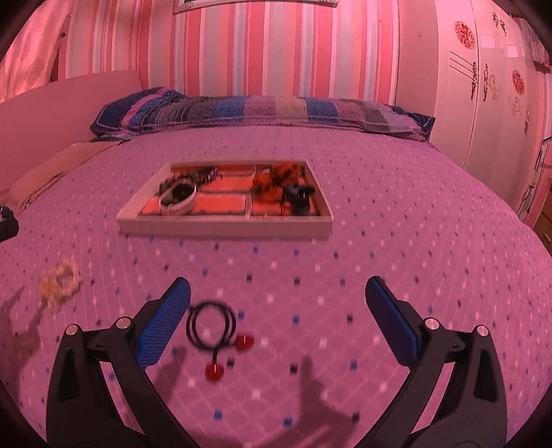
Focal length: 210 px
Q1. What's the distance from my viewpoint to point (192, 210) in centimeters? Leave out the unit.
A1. 34.9

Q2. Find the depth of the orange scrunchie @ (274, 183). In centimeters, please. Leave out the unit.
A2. 38.8

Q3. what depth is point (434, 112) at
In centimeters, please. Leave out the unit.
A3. 90.9

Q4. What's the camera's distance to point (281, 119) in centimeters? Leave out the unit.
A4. 100.8

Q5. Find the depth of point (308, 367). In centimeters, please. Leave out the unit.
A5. 14.7

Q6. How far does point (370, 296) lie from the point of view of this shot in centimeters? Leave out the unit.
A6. 9.8

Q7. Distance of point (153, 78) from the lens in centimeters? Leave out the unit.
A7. 138.2

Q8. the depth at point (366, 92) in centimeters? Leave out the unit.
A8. 141.3

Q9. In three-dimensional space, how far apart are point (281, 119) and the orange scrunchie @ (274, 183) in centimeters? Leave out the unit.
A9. 76.4

